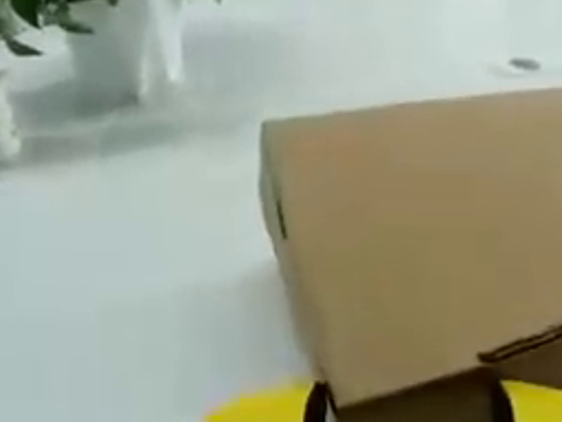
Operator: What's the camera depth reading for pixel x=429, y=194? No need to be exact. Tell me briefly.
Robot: Its depth is about 17 cm.
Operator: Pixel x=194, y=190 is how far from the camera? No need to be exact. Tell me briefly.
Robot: 36 cm or so.
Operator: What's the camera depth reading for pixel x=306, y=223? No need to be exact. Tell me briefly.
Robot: Close to 17 cm.
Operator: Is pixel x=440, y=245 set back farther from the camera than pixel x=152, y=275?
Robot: No.
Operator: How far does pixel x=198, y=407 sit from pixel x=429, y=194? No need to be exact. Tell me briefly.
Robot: ~15 cm
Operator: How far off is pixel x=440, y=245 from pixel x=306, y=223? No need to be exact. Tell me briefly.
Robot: I'd say 5 cm.
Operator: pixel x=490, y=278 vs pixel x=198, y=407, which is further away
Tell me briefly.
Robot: Farther: pixel x=198, y=407
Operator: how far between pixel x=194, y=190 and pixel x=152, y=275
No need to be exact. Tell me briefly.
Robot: Around 9 cm, point to point.
